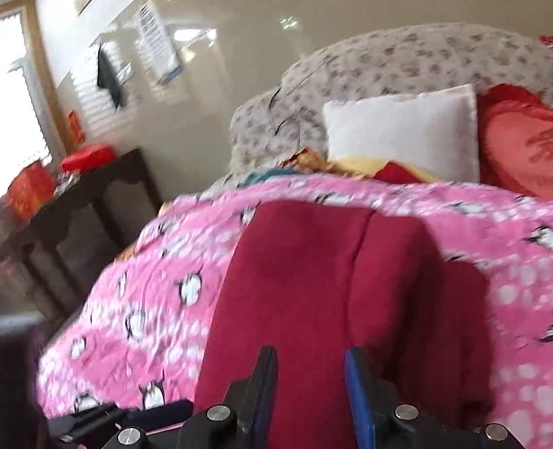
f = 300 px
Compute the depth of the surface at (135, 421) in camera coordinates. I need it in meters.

Depth: 0.161 m.

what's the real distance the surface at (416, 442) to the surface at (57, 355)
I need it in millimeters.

Best guess: 508 mm.

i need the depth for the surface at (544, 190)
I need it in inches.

The surface at (544, 190) sits about 17.5 in away.

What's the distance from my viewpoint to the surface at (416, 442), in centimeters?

Its depth is about 5.1 cm.

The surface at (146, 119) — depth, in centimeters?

The surface at (146, 119) sits about 161.9 cm away.

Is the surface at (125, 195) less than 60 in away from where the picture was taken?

no

